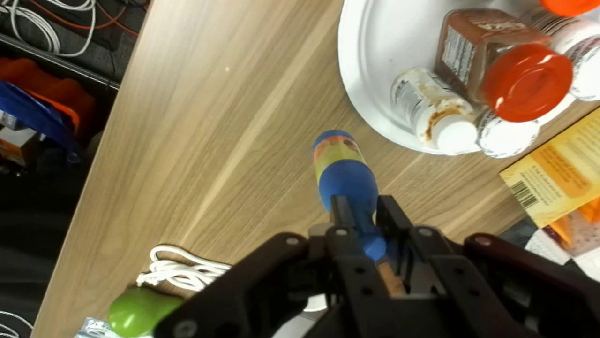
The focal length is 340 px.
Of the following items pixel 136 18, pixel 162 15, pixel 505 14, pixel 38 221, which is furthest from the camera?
pixel 136 18

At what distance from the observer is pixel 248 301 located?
93mm

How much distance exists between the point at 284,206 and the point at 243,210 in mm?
49

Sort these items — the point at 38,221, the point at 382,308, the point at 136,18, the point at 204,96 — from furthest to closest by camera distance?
1. the point at 136,18
2. the point at 38,221
3. the point at 204,96
4. the point at 382,308

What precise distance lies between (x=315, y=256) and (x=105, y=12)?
152.3 cm

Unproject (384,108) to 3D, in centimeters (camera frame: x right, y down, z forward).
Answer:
(7.4, -5.6, 30.9)

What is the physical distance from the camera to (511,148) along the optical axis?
0.25 metres

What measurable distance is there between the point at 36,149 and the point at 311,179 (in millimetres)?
1281

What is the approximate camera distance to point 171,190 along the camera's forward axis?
0.39 meters

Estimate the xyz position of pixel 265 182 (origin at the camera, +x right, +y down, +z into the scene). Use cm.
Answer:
(-4.1, 1.3, 38.3)

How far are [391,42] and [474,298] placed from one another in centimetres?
24.6

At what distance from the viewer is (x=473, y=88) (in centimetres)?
22.7

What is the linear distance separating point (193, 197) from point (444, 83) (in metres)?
0.29

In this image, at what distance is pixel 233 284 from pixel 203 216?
335 millimetres

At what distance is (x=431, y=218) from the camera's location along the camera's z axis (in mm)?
415

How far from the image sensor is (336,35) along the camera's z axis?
0.937ft

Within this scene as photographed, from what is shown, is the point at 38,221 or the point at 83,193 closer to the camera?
the point at 83,193

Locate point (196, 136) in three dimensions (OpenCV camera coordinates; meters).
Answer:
(-0.106, -0.035, 0.348)

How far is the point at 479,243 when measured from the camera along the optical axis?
118 mm

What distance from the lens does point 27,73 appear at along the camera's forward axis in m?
1.23

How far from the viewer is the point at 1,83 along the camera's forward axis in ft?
3.60

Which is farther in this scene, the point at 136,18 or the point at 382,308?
the point at 136,18

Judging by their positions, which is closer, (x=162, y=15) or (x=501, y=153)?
(x=501, y=153)
